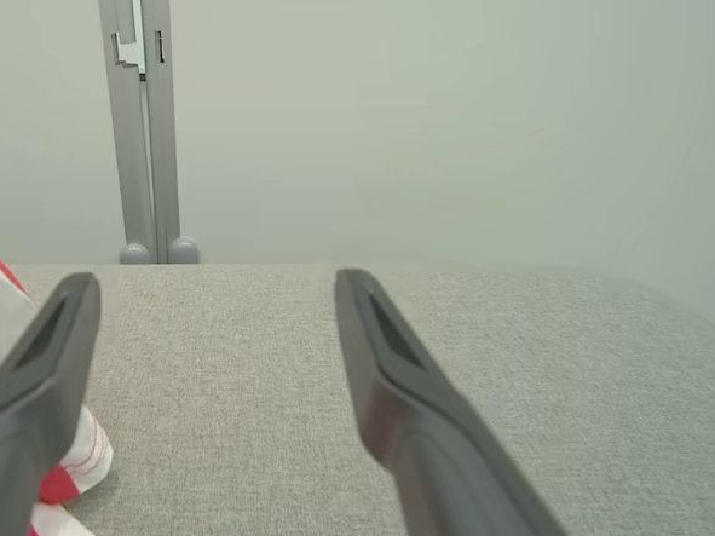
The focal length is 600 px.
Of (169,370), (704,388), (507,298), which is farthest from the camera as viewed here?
(507,298)

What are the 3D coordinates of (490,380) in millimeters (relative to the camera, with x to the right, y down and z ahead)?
(66, 58, 340)

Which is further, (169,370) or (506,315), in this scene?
(506,315)

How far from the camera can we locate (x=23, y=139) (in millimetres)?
580

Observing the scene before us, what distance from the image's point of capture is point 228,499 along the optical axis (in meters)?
0.239

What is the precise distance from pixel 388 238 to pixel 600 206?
9.20 inches

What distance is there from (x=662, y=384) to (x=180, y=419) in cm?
25.1

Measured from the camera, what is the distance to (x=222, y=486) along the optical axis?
0.243m

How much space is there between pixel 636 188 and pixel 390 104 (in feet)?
0.965

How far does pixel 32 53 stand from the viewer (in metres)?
0.543

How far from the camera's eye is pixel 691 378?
14.64 inches

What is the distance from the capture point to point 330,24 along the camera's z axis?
1.999 ft

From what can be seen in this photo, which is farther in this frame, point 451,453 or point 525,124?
point 525,124

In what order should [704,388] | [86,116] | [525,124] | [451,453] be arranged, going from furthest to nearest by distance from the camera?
[525,124] → [86,116] → [704,388] → [451,453]

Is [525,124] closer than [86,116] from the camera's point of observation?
No

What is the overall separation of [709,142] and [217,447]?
672 millimetres

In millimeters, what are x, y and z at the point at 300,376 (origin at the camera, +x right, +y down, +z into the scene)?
(-29, 56, 313)

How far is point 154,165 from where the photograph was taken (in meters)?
0.634

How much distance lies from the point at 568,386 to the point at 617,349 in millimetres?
58

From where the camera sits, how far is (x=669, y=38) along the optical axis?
66.6cm

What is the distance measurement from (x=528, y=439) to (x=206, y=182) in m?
0.465

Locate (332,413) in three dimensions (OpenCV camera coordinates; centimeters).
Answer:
(-1.3, 6.9, 29.4)

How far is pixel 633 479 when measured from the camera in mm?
295
